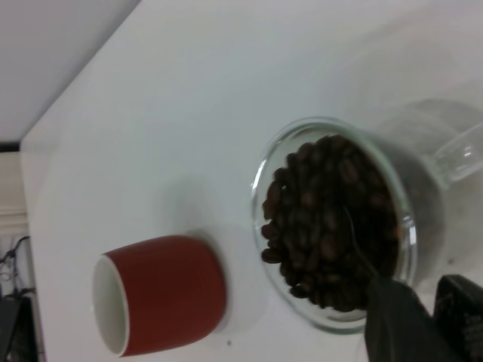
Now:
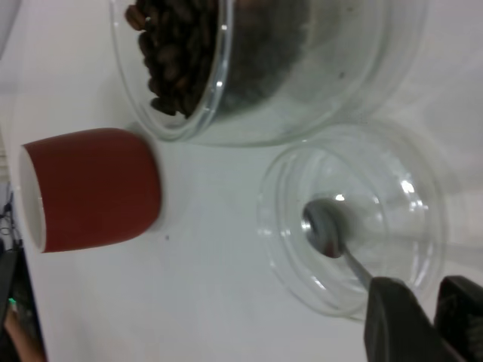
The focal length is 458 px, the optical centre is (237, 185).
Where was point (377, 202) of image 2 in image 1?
out of view
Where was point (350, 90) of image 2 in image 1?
[450, 270]
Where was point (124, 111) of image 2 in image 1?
[189, 216]
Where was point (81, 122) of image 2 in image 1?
[132, 210]
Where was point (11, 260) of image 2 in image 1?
[13, 312]
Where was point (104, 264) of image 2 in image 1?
hidden
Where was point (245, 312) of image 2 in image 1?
out of view
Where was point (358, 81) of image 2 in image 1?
[460, 266]
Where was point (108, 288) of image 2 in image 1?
out of view
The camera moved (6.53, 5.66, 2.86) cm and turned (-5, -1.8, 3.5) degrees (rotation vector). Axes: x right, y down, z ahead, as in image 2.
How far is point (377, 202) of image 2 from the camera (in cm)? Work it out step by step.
Match in image 1: out of view, so can't triangulate
Estimated depth ≈ 19.9 cm
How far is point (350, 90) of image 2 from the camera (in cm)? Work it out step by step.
Match in image 1: (450, 270)
Lens distortion: small
Without the rotation = (450, 270) rotated by (5, 1.8, -3.5) degrees = (469, 217)
Parallax in y = 217 - 90 = 127 px
Pixels from centre = 217 - 185 = 32 px
Depth = (focal length · move down - pixels from centre · move ahead) / parallax = (458 · 5.66 - 32 · 2.86) / 127 = (2592.28 - 91.52) / 127 = 2500.76 / 127 = 19.7 cm
